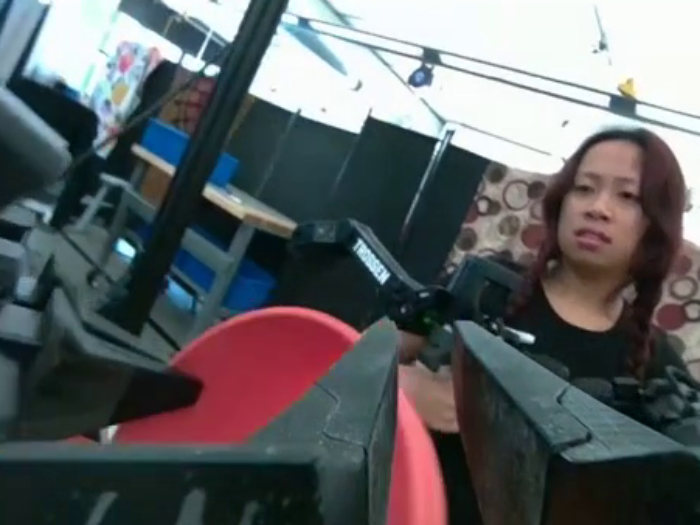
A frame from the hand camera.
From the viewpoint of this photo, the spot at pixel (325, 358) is 0.2 m away.
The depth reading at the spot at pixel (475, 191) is 2.1 m.
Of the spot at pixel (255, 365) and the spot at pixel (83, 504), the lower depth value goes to the spot at pixel (83, 504).
